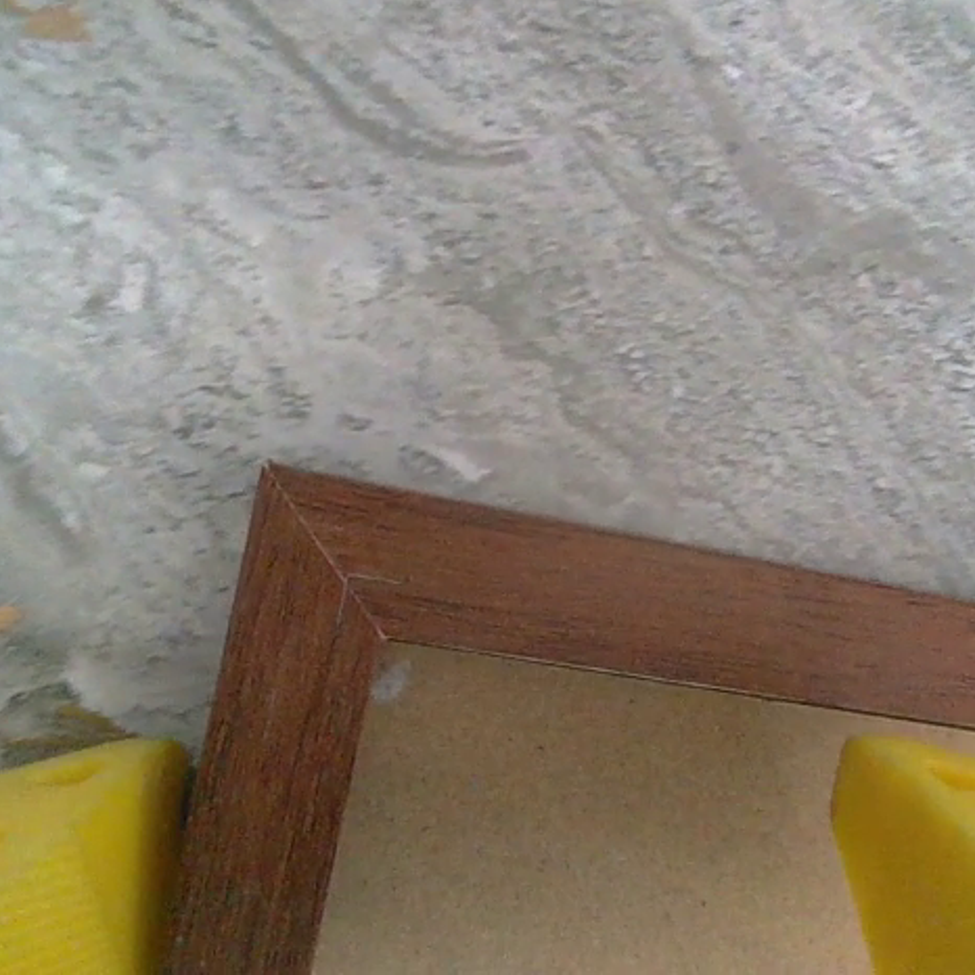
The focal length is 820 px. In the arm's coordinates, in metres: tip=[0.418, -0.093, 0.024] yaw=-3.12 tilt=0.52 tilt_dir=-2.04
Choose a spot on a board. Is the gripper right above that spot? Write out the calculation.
Board: at (620, 829)
Going straight down, the gripper lands at: (508, 772)
Gap right in the image ≈ 0.014 m
Gap up in the image ≈ -0.008 m
Image right, in the arm's axes = (cos(yaw), sin(yaw)) = (cos(-3.12), sin(-3.12)) = (-1.000, -0.022)
Image up, in the arm's axes = (-sin(yaw), cos(yaw)) = (0.022, -1.000)
Move = gap right × image right + gap up × image up = 0.014 × (-1.000, -0.022) + (-0.008) × (0.022, -1.000) = (-0.014, 0.008) m
Target = tip + move = (0.418, -0.093) + (-0.014, 0.008) = (0.404, -0.085) m
Length of the move = √((-0.014)² + 0.008²) = 0.016 m
Lined up (within 0.02 m)? 0.016 < 0.02, so yes
